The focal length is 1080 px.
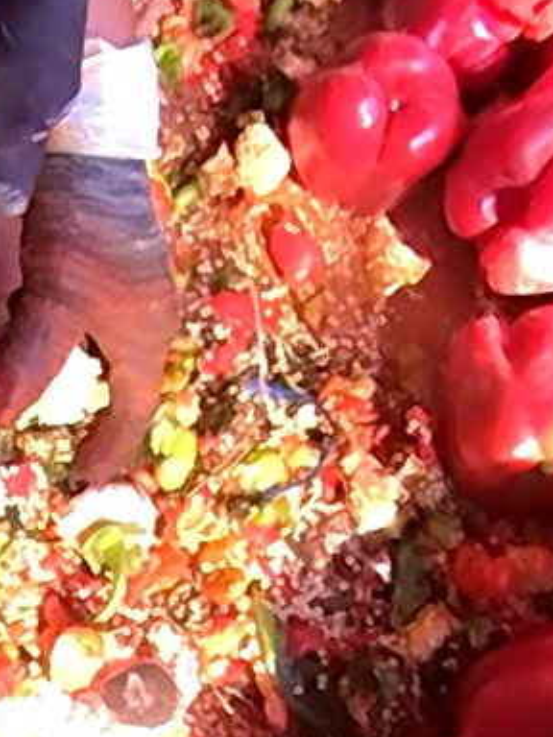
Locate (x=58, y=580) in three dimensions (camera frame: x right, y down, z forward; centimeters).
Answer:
(-10.8, 10.5, 52.0)

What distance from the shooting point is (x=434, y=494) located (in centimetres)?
55.6

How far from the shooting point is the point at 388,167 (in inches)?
23.21

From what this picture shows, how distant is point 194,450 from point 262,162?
0.178 metres

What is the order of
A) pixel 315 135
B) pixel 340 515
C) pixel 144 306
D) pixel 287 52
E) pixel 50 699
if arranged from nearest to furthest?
1. pixel 144 306
2. pixel 50 699
3. pixel 340 515
4. pixel 315 135
5. pixel 287 52

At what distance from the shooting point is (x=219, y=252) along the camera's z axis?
63.6 cm

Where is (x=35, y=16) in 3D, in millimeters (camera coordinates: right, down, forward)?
(-62, -89, 284)

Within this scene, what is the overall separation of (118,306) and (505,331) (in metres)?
0.235

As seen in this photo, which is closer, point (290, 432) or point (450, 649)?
point (450, 649)

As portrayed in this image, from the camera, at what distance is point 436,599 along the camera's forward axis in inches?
21.02

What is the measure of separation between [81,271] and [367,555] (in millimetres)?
228

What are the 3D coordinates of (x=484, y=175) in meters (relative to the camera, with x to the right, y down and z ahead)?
(0.101, -0.093, 0.569)

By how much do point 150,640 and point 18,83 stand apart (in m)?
0.291

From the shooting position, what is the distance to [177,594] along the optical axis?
52.1 cm

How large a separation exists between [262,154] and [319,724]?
1.035 feet

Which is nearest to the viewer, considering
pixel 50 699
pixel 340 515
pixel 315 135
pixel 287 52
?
pixel 50 699

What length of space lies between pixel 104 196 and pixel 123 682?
0.226m

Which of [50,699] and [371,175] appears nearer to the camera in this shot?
[50,699]

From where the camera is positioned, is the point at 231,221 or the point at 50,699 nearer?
the point at 50,699

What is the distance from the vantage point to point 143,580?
52.4 centimetres

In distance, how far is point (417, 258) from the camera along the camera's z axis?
0.651m

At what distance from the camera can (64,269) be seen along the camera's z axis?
1.285 feet

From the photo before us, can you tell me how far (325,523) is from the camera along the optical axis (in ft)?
1.788
